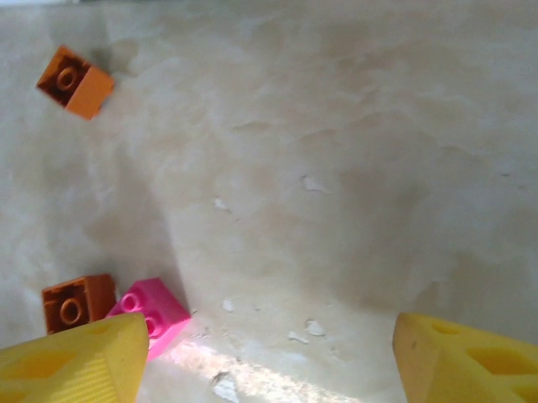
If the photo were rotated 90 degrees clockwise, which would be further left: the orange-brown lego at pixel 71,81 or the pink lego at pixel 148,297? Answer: The pink lego.
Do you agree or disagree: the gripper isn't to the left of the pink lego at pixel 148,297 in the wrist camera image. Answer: Agree.
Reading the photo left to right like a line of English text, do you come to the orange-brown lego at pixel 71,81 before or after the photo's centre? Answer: Before.
